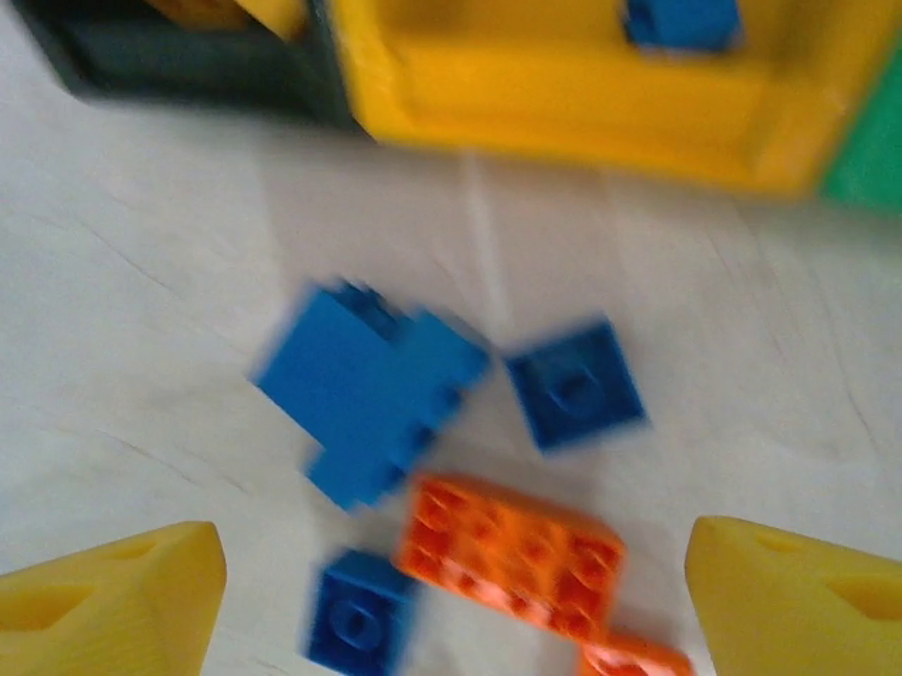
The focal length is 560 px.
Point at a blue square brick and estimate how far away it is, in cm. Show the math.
Position in the image: (671, 24)
Edges: (626, 25), (740, 25)
Apparent span = 740 - 626 = 114 px
Real span ≈ 2.7 cm
Distance = focal length × real span / apparent span = 560 × 2.7 / 114 = 13.3 cm
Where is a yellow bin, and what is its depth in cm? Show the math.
Position in the image: (537, 78)
Edges: (350, 97), (866, 97)
Apparent span = 866 - 350 = 516 px
Real span ≈ 12.1 cm
Distance = focal length × real span / apparent span = 560 × 12.1 / 516 = 13.1 cm
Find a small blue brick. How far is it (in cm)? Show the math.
Position in the image: (574, 387)
Edges: (523, 406), (627, 367)
Apparent span = √((627 - 523)² + (406 - 367)²) = 111 px
Real span ≈ 3.0 cm
Distance = focal length × real span / apparent span = 560 × 3.0 / 111 = 15.1 cm
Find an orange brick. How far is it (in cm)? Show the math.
Position in the image: (537, 559)
Edges: (411, 519), (614, 588)
Apparent span = √((614 - 411)² + (588 - 519)²) = 214 px
Real span ≈ 6.2 cm
Distance = focal length × real span / apparent span = 560 × 6.2 / 214 = 16.2 cm
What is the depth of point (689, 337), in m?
0.167
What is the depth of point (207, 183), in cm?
21.7
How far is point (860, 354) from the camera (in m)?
0.154
